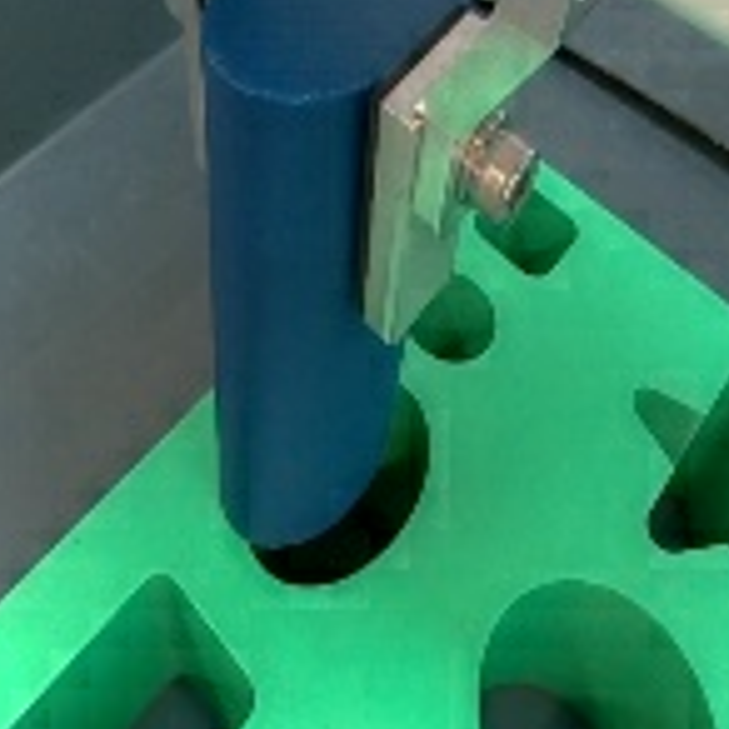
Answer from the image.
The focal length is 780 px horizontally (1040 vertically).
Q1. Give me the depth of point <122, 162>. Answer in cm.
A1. around 31.7 cm

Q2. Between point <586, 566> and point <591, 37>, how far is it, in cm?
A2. around 23.6 cm

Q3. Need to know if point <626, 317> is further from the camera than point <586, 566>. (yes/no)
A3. yes

